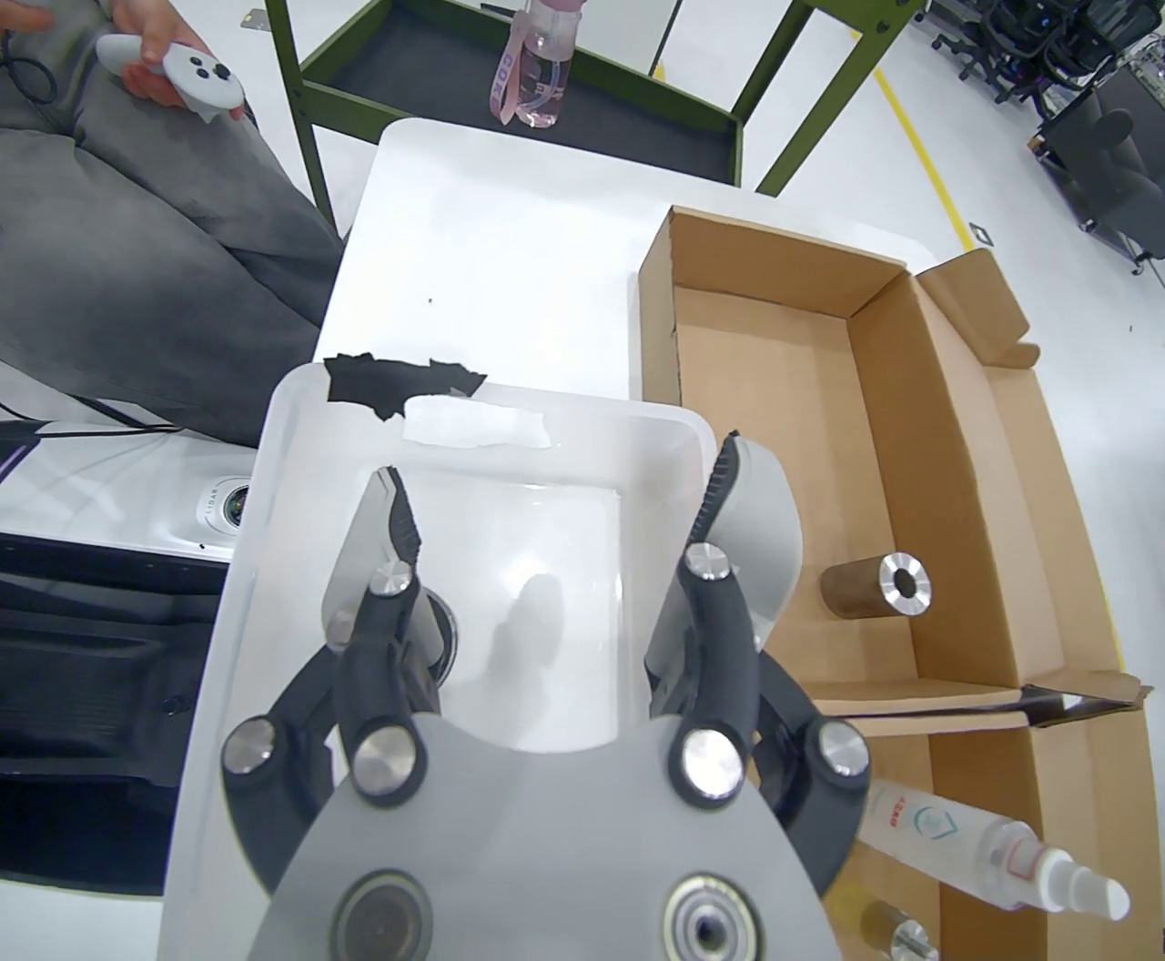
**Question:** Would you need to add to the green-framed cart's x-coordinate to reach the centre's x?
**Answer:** yes

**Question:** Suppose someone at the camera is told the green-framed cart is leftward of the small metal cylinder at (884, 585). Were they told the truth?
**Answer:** yes

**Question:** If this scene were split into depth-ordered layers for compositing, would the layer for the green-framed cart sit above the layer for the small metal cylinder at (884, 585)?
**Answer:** no

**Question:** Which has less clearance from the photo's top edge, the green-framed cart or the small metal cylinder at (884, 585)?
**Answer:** the green-framed cart

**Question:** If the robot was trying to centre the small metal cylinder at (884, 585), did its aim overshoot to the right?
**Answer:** no

